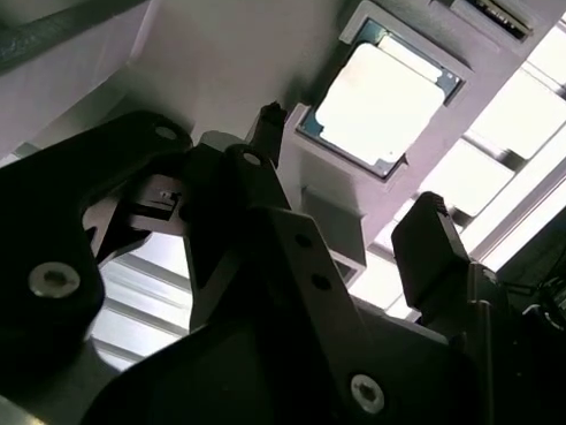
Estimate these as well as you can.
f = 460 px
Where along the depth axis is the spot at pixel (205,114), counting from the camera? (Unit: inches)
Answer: 8.1 in
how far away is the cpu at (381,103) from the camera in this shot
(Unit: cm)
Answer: 18.3 cm
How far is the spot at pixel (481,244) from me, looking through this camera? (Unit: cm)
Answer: 24.5 cm
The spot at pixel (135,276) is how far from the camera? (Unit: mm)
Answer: 274 mm
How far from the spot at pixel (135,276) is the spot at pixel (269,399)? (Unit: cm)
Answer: 22.4 cm
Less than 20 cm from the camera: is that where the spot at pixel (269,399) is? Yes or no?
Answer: yes
